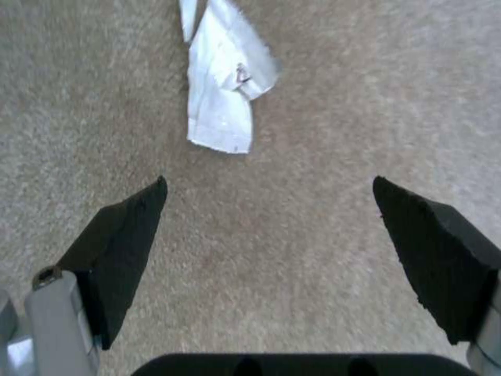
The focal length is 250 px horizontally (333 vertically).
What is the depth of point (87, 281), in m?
0.068
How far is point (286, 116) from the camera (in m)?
0.202
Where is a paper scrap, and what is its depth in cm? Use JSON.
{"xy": [225, 105], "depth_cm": 17.7}
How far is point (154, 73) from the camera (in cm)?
18.2
